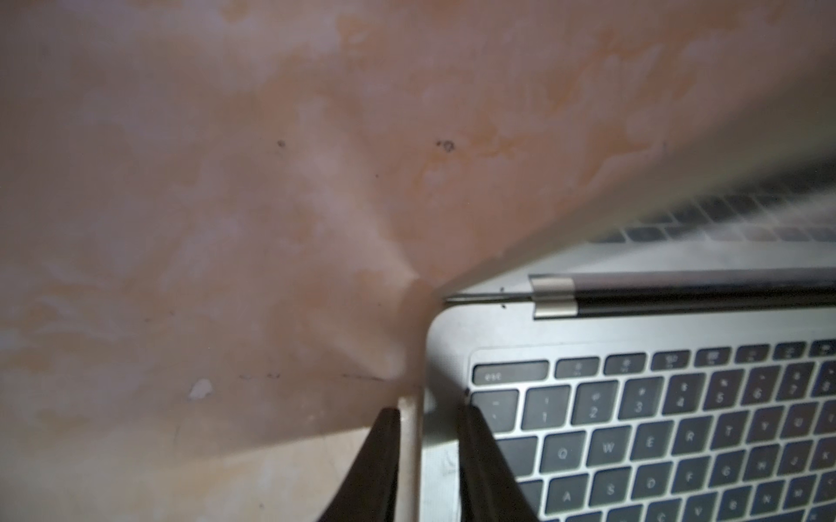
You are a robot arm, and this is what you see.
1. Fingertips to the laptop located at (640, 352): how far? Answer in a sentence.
The laptop located at (640, 352) sits 3.1 inches from the gripper's fingertips.
